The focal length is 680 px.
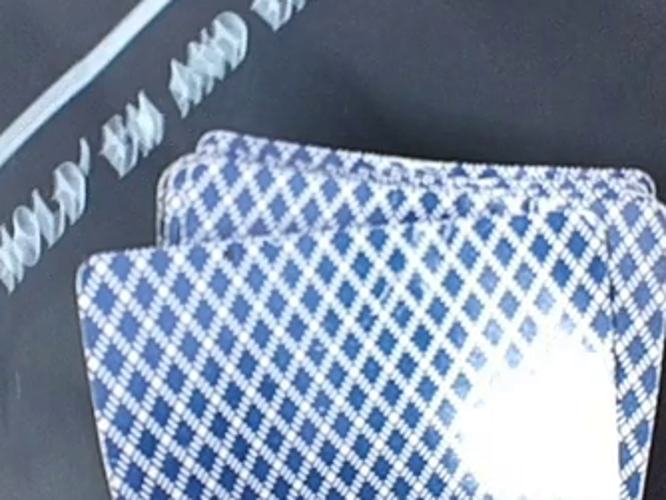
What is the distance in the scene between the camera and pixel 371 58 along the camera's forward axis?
0.11 metres

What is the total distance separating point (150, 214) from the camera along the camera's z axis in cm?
11.1

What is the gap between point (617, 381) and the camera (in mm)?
71

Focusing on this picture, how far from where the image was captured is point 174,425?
67mm

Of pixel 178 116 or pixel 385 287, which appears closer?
pixel 385 287

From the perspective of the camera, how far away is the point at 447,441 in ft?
0.23

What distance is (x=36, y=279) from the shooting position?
0.11 meters

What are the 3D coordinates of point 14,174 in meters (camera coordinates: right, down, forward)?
(-0.058, -0.013, 0.114)

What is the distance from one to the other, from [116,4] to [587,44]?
8.5 cm

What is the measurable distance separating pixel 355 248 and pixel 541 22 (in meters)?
0.06

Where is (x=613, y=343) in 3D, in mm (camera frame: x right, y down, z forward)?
(31, 11, 71)

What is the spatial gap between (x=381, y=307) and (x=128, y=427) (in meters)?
0.03

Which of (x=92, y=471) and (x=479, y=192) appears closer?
(x=479, y=192)

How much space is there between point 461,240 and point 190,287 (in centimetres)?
2.9

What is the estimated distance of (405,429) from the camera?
6.9 cm

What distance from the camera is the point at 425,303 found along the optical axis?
70 mm

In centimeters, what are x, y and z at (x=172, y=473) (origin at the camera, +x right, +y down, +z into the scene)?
(-1.7, 2.3, 6.7)

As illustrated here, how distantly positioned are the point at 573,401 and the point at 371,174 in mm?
35

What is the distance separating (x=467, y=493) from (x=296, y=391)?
0.02m

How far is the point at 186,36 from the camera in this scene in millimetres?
114
